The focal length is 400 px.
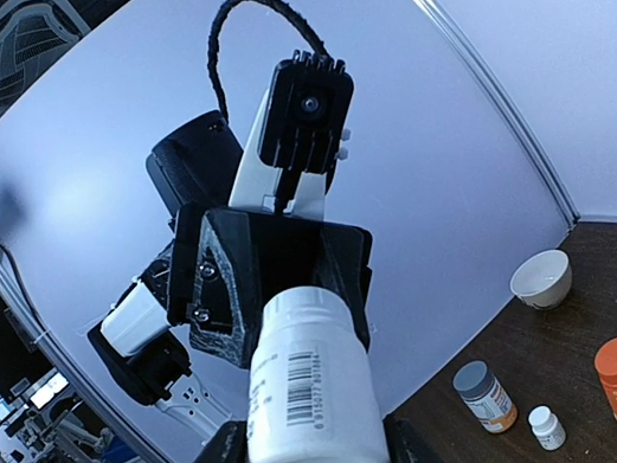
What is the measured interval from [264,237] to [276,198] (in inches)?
1.03

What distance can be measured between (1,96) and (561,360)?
284.1 centimetres

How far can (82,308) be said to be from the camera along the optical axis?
66.2 cm

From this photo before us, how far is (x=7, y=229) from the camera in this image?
0.629m

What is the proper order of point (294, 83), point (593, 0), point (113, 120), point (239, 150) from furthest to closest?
point (113, 120)
point (593, 0)
point (239, 150)
point (294, 83)

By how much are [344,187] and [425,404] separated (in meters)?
0.417

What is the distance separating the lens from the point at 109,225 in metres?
0.662

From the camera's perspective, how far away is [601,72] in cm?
49.6

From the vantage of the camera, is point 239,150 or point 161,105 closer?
point 239,150

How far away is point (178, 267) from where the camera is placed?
0.206m

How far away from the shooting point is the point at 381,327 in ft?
2.433

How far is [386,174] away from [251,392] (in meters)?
0.673

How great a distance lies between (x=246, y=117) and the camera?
0.687m

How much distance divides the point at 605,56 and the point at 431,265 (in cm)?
49.7

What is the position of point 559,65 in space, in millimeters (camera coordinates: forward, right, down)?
(567, 439, -288)

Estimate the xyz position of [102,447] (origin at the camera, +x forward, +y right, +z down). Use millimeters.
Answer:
(1074, -677, 712)

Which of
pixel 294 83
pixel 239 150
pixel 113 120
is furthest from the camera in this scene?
pixel 113 120

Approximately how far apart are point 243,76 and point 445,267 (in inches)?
20.70

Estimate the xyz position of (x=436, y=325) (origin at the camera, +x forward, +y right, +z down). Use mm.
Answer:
(756, 253, 186)

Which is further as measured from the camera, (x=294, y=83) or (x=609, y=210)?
(x=609, y=210)

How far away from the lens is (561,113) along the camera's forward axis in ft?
2.097

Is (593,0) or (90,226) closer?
(593,0)

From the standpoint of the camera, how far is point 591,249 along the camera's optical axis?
2.089 feet
